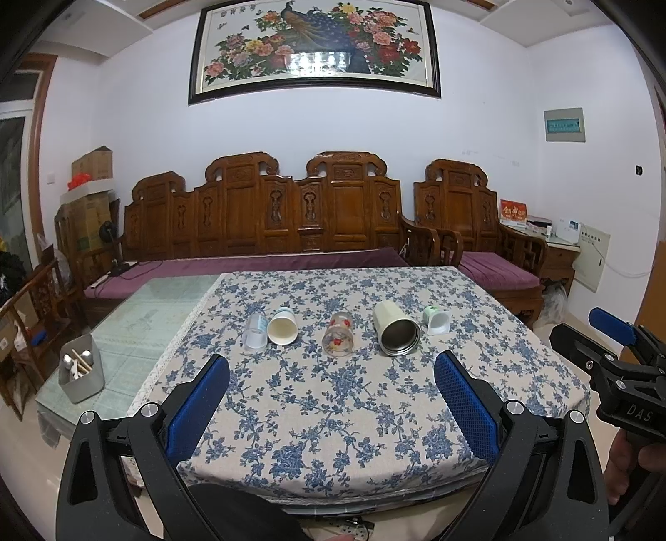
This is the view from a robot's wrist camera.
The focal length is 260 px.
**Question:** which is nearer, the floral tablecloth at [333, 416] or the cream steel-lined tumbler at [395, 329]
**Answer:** floral tablecloth

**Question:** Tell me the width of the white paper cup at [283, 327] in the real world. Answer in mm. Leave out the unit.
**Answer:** 70

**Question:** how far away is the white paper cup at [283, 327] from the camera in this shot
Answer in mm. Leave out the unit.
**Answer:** 564

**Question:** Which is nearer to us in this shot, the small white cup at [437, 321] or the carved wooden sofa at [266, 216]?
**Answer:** small white cup

